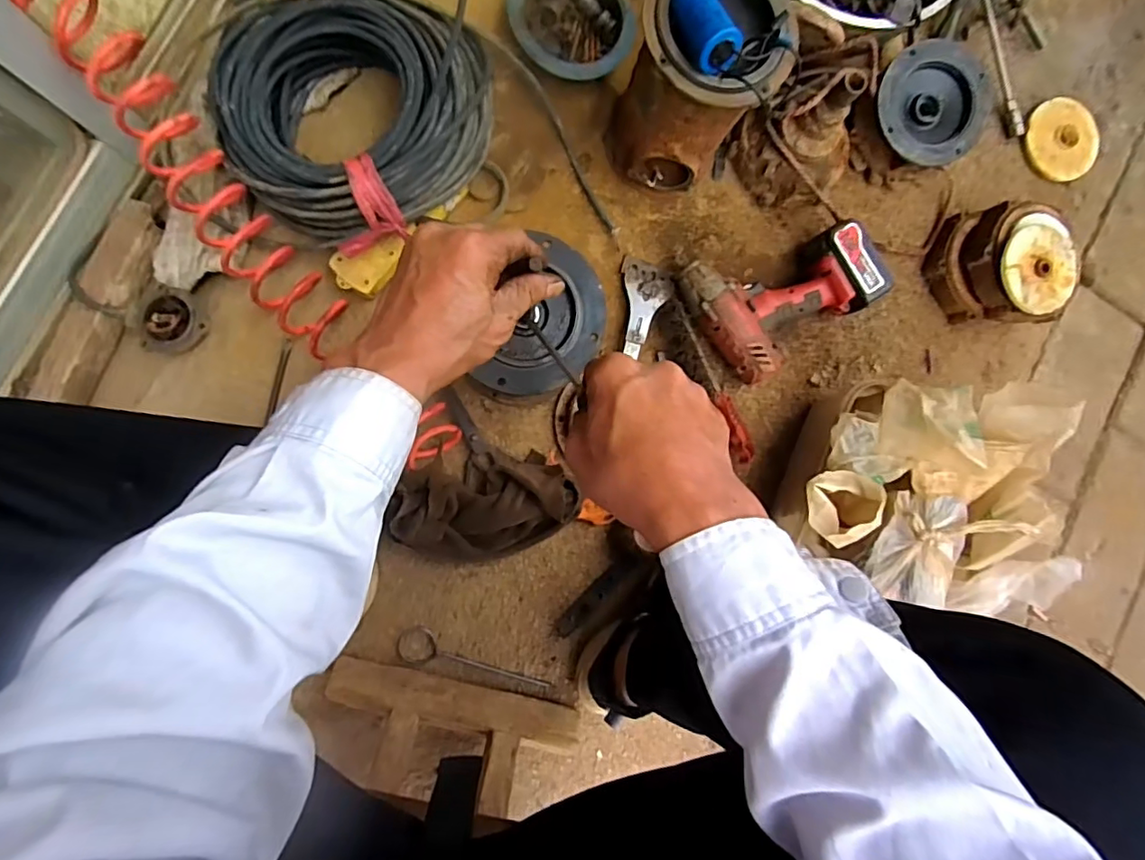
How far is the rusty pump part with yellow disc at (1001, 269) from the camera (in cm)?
72.2
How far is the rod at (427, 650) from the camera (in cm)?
66.4
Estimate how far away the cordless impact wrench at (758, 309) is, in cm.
68.5
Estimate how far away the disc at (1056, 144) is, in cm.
78.3
